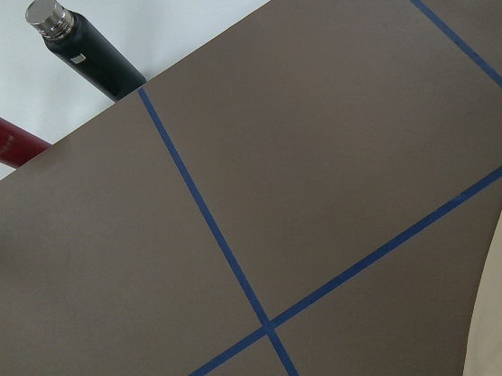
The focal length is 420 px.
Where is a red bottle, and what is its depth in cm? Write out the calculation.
Location: (10, 146)
Edges: (2, 163), (21, 129)
Apparent size = √((21 − 2)² + (163 − 129)²) = 39 px
Physical size ≈ 6.0 cm
Distance from the camera = focal length × physical size / apparent size = 420 × 6.0 / 39 = 64.6 cm
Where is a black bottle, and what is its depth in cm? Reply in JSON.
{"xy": [83, 46], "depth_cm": 61.4}
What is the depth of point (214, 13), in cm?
78.7
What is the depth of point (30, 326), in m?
0.55
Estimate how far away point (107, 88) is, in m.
0.68
